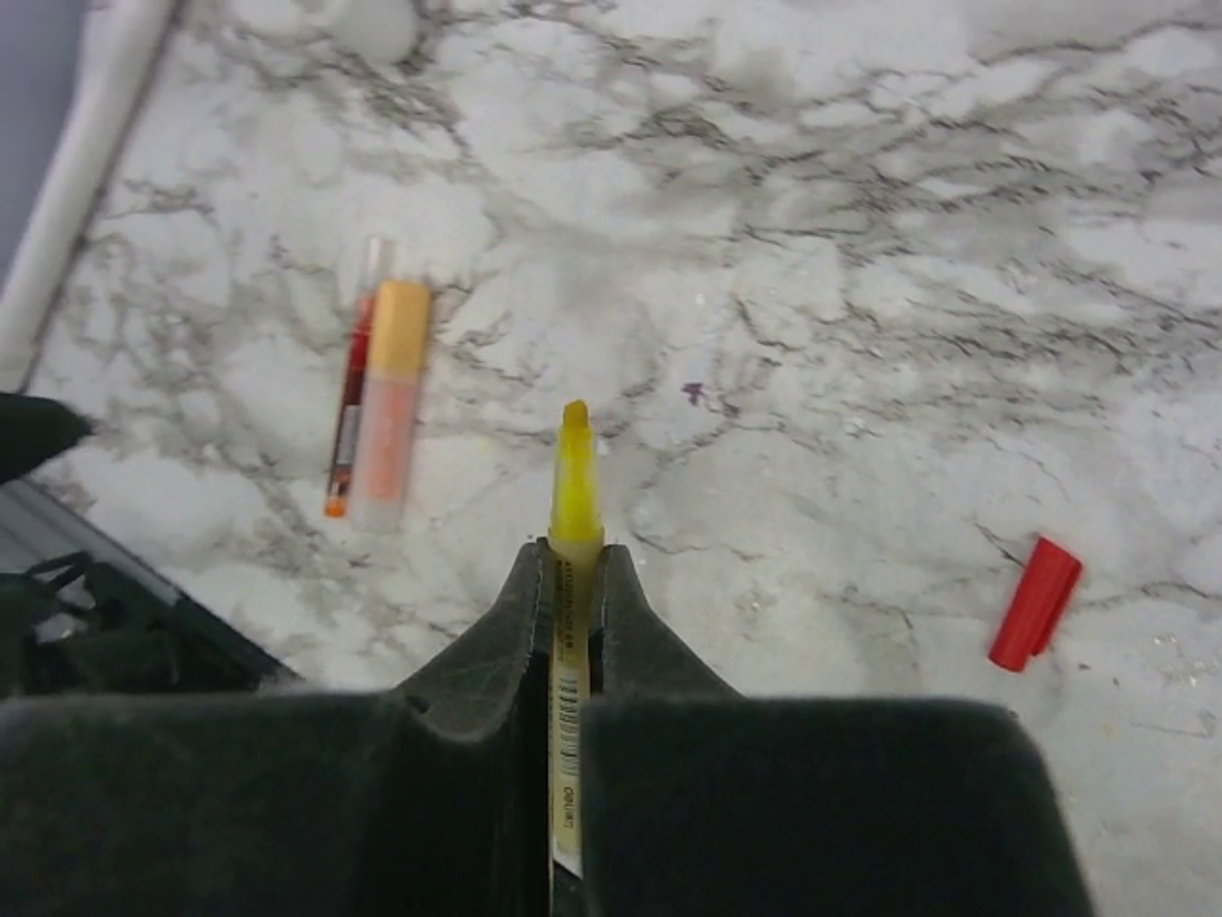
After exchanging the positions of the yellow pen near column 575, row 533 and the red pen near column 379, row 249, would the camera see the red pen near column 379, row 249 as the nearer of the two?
yes
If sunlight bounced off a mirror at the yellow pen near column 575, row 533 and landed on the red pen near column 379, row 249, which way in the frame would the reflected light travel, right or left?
left
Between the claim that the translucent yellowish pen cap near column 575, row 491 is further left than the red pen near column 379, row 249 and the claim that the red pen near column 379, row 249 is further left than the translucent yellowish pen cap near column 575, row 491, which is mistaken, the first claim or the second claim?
the first claim
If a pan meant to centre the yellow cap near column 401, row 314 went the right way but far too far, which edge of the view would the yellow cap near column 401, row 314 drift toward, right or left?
right
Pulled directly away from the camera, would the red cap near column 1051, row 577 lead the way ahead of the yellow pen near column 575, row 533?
yes
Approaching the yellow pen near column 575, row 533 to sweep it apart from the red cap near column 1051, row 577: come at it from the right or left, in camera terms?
right
